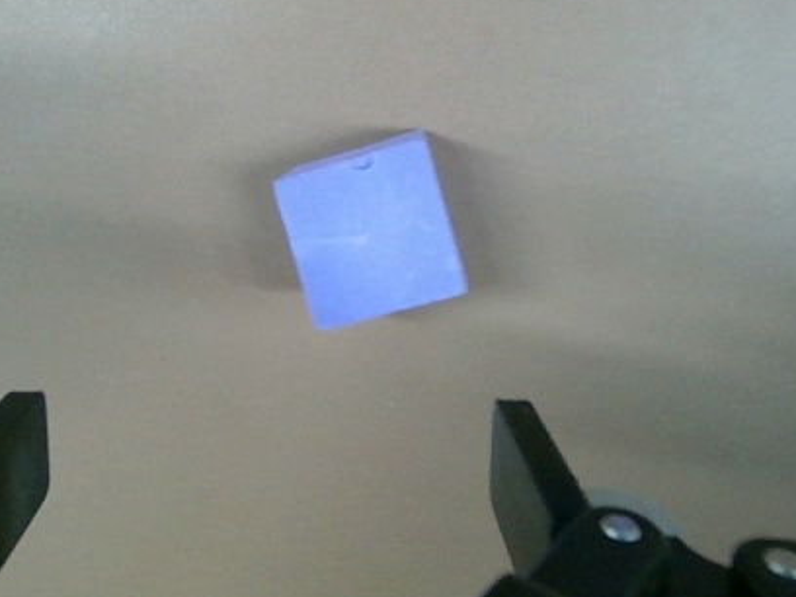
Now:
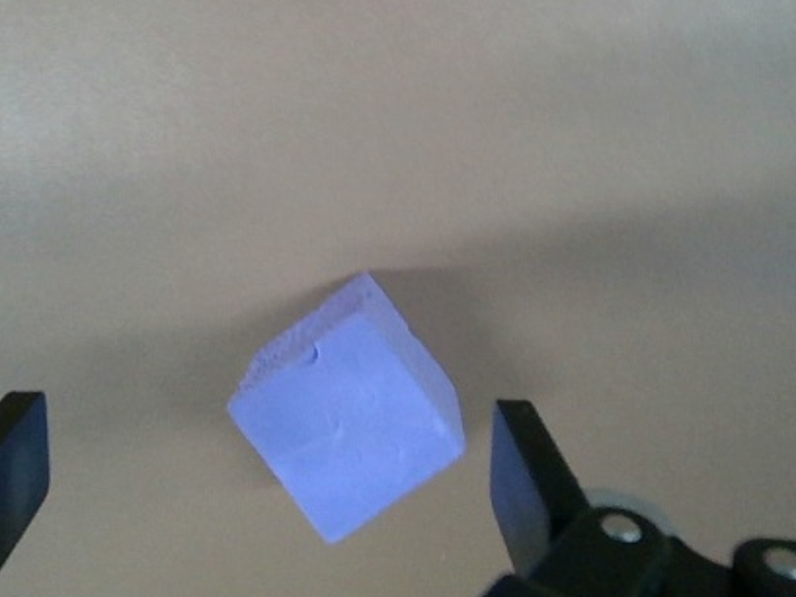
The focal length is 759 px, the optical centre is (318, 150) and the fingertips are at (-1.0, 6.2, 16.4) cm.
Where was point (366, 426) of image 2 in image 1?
[387, 241]
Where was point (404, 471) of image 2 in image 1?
[407, 291]
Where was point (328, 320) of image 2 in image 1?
[385, 145]
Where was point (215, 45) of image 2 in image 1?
out of view
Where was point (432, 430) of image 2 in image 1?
[443, 263]
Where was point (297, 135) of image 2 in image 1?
out of view
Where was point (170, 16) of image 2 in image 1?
out of view
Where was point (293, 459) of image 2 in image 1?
[315, 246]
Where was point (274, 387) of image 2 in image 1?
[321, 179]
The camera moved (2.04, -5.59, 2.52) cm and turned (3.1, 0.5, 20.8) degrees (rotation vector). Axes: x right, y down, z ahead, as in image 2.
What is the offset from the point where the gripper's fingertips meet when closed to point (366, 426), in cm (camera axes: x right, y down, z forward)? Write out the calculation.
Same point in image 1: (387, 241)
Lens distortion: small
Without the rotation = (387, 241) rotated by (-3.1, -0.5, -20.8) degrees = (416, 252)
Parallax in y = 252 - 426 = -174 px
Pixels from centre = 252 - 150 = 102 px
Depth = (focal length × move down - pixels from centre × move ahead) / parallax = (759 × (-5.59) - 102 × 2.52) / (-174) = (-4242.81 - 257.04) / (-174) = -4499.85 / (-174) = 25.9 cm
Right of the camera = (x - centre x) × depth / focal length = (366 - 318) × 25.9 / 759 = 1.6 cm
Down from the camera = (y - centre y) × depth / focal length = (426 - 150) × 25.9 / 759 = 9.4 cm
From the fingertips = (right, down, depth) - fingertips = (1.6, 9.4, 25.9) - (-1.0, 6.2, 16.4) = (2.6, 3.2, 9.5) cm
Between the fingers? no
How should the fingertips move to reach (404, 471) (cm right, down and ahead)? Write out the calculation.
Same point in image 1: (407, 291)
Lens distortion: small
Without the rotation = (407, 291) rotated by (-3.1, -0.5, -20.8) degrees = (453, 293)
Parallax in y = 293 - 471 = -178 px
Pixels from centre = 293 - 150 = 143 px
Depth = (focal length × move down - pixels from centre × move ahead) / parallax = (759 × (-5.59) - 143 × 2.52) / (-178) = (-4242.81 - 360.36) / (-178) = -4603.17 / (-178) = 25.9 cm
Right of the camera = (x - centre x) × depth / focal length = (404 - 318) × 25.9 / 759 = 2.9 cm
Down from the camera = (y - centre y) × depth / focal length = (471 - 150) × 25.9 / 759 = 11.0 cm
From the fingertips = (right, down, depth) - fingertips = (2.9, 11.0, 25.9) - (-1.0, 6.2, 16.4) = (3.9, 4.8, 9.5) cm
Between the fingers? no
